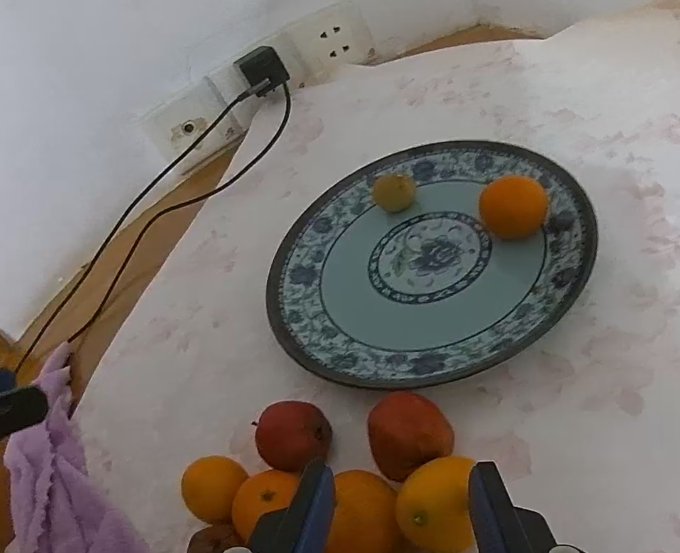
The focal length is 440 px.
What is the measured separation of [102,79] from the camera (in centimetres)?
39.6

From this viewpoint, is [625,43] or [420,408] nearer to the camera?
[420,408]

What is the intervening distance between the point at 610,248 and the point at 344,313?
14.0 cm

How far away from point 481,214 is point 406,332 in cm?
7.2

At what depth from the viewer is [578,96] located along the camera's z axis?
29.2 cm

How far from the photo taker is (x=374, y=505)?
13.0cm

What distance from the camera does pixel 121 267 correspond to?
399 mm

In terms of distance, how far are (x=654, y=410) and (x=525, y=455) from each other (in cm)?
5.6

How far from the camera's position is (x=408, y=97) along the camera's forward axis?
0.368 metres

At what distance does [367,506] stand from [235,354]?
5.61 inches

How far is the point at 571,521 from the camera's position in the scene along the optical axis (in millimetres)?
118

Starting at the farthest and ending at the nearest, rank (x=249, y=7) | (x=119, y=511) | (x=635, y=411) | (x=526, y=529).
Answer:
(x=249, y=7) → (x=119, y=511) → (x=635, y=411) → (x=526, y=529)

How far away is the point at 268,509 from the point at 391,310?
0.365 ft

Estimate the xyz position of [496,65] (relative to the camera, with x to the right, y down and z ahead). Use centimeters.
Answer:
(13.3, -20.2, 35.4)

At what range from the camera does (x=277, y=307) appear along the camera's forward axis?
23.3 cm

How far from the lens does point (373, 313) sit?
0.218 meters

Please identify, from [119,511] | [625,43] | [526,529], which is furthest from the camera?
[625,43]

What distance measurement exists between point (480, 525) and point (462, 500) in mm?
27

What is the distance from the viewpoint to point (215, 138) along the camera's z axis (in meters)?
0.476

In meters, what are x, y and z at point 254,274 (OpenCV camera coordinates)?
(-0.058, -0.002, 0.293)

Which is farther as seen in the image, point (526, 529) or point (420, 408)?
point (420, 408)

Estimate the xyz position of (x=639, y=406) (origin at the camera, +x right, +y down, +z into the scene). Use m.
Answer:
(0.115, 0.046, 0.134)

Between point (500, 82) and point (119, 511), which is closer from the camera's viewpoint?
point (119, 511)
